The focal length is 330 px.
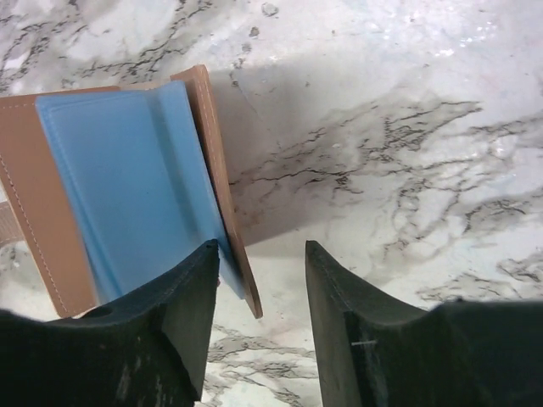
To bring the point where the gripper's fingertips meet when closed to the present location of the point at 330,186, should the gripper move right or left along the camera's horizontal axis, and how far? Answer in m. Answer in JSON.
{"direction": "right", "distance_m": 0.035}

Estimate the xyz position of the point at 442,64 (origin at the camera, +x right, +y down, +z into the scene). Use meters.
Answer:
(0.071, -0.060, 0.139)

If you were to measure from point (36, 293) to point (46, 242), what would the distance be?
0.17 metres

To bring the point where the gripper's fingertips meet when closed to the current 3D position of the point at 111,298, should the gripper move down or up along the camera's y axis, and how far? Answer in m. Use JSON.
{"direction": "down", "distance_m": 0.021}

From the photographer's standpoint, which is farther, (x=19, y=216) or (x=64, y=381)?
(x=19, y=216)

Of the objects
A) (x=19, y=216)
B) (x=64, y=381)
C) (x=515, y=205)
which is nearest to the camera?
(x=64, y=381)

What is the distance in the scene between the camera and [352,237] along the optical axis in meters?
0.18

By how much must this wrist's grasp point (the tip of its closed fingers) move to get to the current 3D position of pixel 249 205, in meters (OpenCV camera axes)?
(-0.008, -0.020, 0.038)

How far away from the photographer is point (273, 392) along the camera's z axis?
0.790 feet

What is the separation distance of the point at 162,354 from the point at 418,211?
136 mm

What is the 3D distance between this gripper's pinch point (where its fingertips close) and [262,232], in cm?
4.3

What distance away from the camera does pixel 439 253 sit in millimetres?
170

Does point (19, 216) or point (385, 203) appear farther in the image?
point (385, 203)

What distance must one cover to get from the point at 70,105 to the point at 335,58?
0.11 meters

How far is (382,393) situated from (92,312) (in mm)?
63

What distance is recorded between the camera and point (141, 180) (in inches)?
5.54

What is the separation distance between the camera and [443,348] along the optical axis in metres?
0.03

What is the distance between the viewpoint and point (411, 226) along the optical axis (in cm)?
16.9

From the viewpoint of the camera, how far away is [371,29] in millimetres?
141

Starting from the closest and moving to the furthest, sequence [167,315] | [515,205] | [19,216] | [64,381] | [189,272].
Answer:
[64,381]
[167,315]
[189,272]
[19,216]
[515,205]

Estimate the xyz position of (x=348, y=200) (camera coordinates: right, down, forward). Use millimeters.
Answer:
(38, -3, 172)

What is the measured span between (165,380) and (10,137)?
11.2 cm

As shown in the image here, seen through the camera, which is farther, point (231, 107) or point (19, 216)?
point (231, 107)

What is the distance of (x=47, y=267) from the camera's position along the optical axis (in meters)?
0.14

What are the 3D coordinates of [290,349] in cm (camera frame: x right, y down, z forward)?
(1.1, 9.6, 22.1)

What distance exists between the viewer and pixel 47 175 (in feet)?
0.43

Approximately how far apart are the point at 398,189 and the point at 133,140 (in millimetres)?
123
